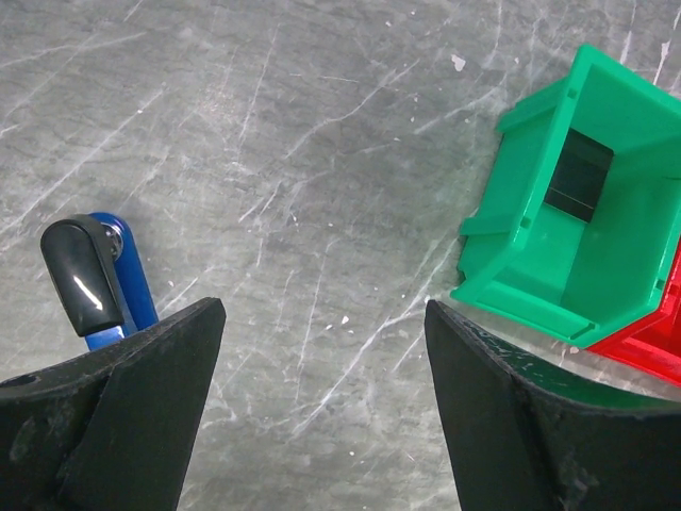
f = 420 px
The camera sees the surface at (542,234) at a depth of 345 millimetres.
Of the surface at (96,256) and the surface at (548,320), the one in front from the camera's view is the surface at (96,256).
Looking through the camera, the surface at (565,339) is about 316 millimetres away.
The real-world distance between the surface at (565,339) and the surface at (542,234) is approximately 87 millimetres.
